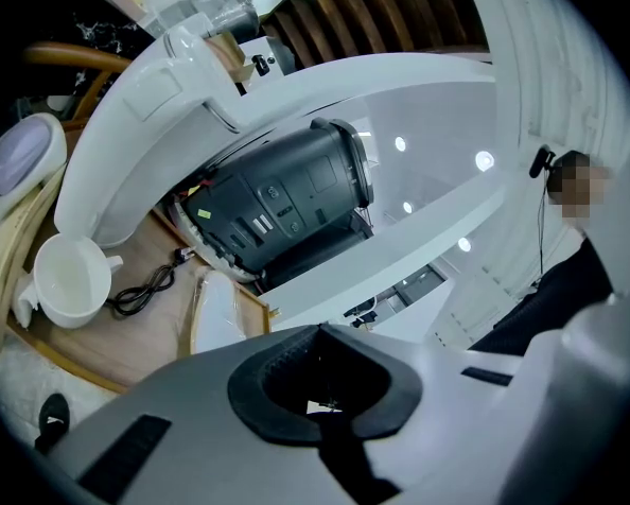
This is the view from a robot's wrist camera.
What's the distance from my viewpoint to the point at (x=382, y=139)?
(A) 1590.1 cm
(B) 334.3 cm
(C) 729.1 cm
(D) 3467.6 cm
(B)
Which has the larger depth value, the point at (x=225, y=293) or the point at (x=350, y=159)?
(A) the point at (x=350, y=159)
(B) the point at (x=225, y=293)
(A)
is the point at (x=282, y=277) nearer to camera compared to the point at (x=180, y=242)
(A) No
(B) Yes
(A)
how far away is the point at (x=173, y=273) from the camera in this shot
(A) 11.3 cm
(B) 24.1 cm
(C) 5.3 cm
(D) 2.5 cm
(B)
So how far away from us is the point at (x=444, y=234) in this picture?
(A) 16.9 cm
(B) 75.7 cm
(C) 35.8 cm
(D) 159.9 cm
(B)
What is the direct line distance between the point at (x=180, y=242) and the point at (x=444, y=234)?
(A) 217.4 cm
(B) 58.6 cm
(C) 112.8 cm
(C)
